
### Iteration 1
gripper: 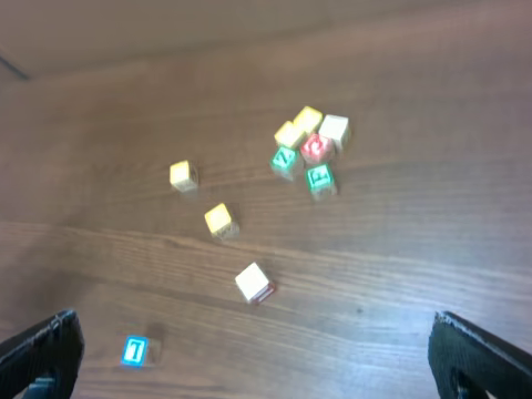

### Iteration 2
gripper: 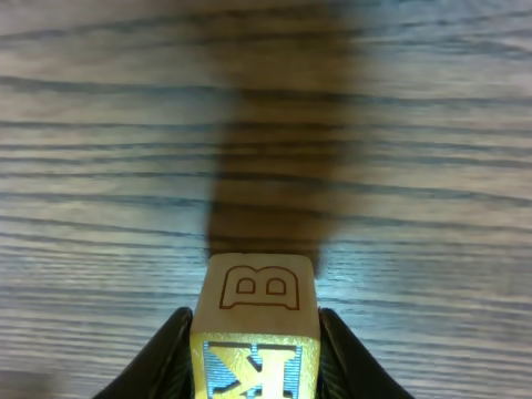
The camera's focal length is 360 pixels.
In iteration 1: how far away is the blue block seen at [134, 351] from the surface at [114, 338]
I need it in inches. About 3 inches, straight-line.
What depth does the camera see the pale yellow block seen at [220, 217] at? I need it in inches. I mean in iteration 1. Looks like 18 inches.
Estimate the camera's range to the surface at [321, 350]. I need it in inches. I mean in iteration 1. Close to 15 inches.
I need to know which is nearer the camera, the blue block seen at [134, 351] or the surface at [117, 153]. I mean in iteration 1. The blue block seen at [134, 351].
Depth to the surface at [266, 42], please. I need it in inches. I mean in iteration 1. 25 inches, roughly.
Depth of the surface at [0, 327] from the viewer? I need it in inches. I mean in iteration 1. The camera is 21 inches from the surface at [0, 327].
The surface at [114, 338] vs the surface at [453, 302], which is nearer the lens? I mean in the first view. The surface at [453, 302], I think.
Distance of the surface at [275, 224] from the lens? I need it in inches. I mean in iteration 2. About 4 inches.
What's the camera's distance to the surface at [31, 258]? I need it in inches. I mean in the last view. About 4 inches from the camera.
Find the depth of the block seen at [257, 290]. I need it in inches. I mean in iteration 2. It's roughly 4 inches from the lens.
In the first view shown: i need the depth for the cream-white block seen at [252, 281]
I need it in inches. It's roughly 16 inches from the lens.
